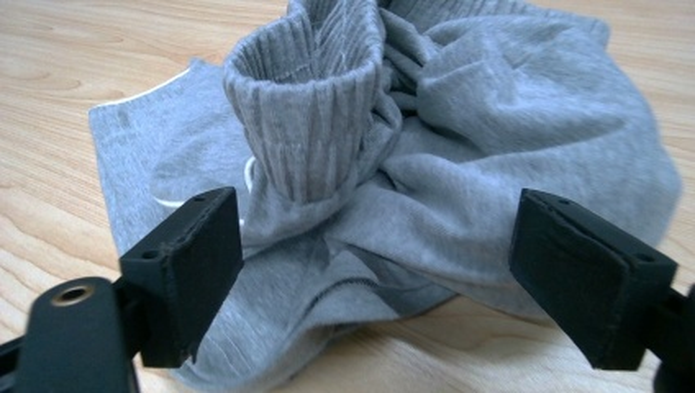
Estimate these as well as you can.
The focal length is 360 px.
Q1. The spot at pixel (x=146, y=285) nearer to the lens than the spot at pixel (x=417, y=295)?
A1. Yes

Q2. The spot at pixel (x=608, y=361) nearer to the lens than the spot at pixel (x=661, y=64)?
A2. Yes

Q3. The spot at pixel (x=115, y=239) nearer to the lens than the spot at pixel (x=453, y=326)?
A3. No

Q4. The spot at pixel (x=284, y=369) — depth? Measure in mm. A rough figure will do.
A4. 129 mm

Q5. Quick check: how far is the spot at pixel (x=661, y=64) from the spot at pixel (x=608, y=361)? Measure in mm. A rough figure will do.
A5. 243 mm

